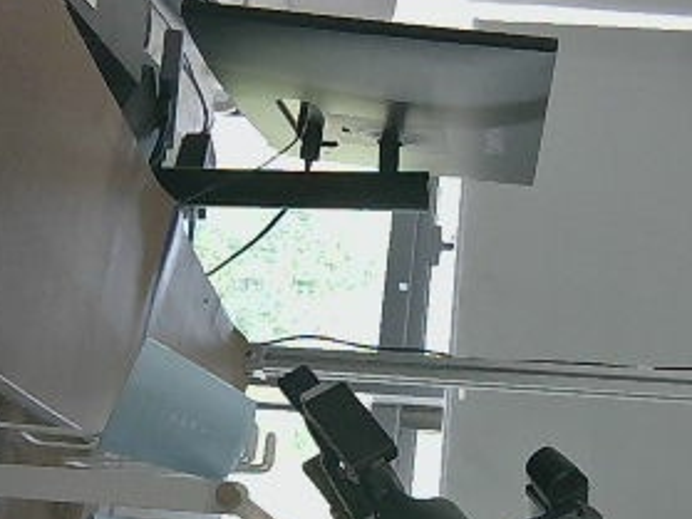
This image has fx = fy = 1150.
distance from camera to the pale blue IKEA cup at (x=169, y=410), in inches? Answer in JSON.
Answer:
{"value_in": 28}
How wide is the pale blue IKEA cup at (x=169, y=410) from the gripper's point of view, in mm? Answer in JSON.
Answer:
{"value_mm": 87}
